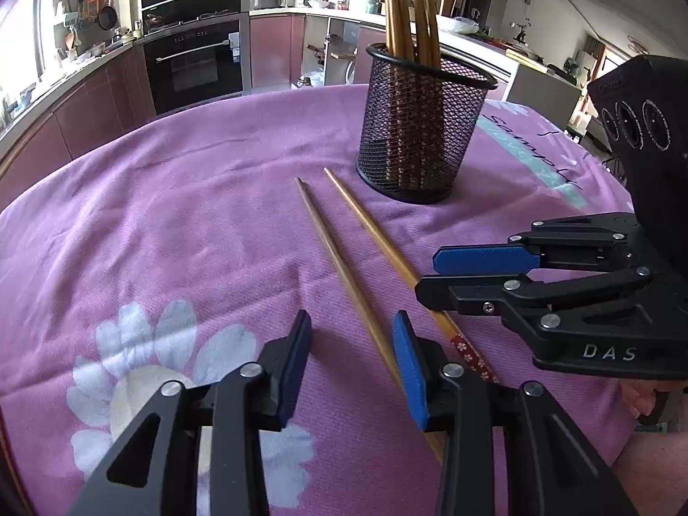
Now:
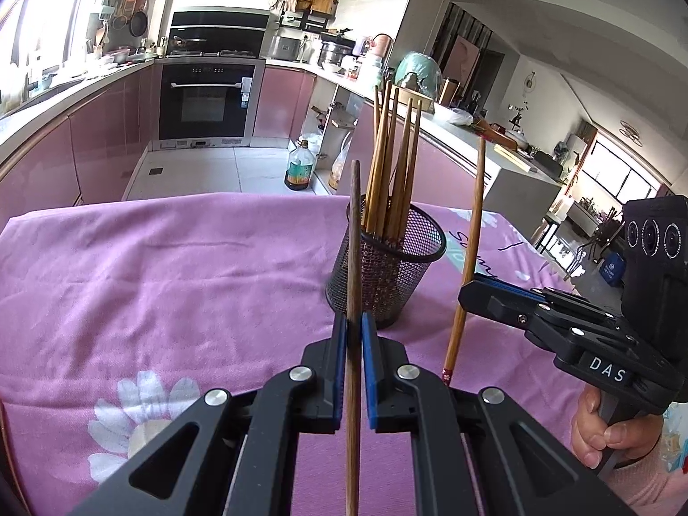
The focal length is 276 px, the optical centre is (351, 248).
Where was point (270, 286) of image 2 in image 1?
[284, 172]
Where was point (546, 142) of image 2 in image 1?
[555, 58]
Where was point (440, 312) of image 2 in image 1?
[498, 184]
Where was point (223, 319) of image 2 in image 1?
[226, 216]
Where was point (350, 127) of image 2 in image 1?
[351, 56]
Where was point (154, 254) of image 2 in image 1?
[143, 175]
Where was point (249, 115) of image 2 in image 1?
[244, 69]
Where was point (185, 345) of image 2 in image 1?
[177, 258]
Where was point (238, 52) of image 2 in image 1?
[218, 13]
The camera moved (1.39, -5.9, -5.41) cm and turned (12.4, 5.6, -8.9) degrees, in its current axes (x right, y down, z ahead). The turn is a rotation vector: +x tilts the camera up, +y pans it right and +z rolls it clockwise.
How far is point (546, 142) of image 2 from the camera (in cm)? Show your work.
Same point in image 1: (555, 58)
Lens distortion: too large to triangulate
Estimated depth ≈ 422.9 cm
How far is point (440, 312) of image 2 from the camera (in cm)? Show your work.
Same point in image 1: (498, 184)
Lens distortion: too large to triangulate
Estimated depth ≈ 29.0 cm
